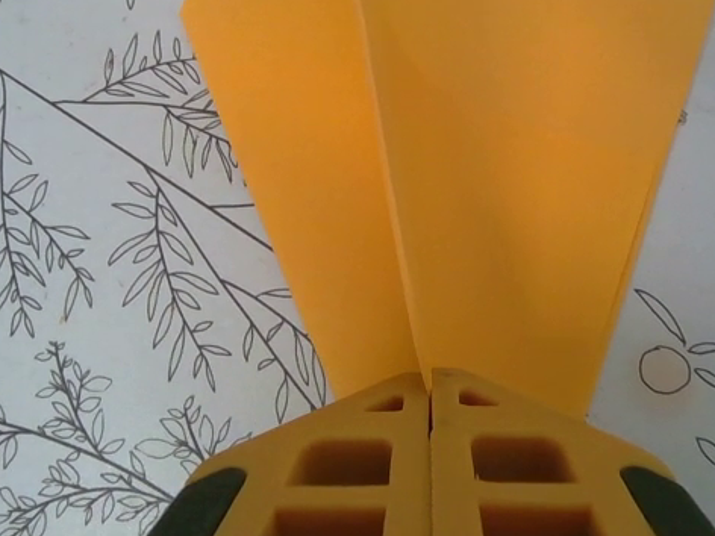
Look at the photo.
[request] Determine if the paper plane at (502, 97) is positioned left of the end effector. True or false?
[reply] false
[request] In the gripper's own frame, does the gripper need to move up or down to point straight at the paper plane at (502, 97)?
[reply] In the end effector's frame, the vertical direction toward the paper plane at (502, 97) is up.
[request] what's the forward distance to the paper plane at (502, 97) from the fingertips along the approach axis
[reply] For the fingertips to be even with the paper plane at (502, 97), the arm must advance 3.8 centimetres.
